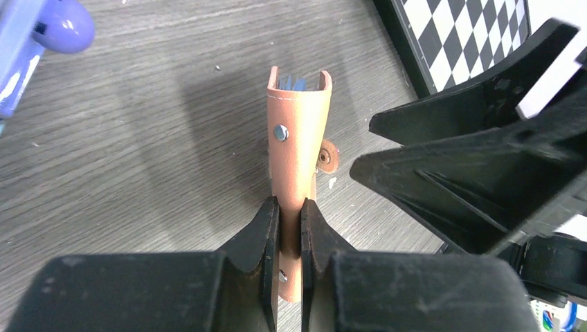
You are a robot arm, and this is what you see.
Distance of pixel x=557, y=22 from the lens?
Roughly 16.1 centimeters.
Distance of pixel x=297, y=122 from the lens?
Roughly 11.1 centimeters.
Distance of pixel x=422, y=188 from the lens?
Roughly 15.5 centimeters.
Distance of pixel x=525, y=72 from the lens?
Roughly 17.1 centimeters.
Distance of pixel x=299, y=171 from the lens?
Roughly 12.0 centimeters.
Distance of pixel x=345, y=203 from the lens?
Roughly 26.8 centimeters.
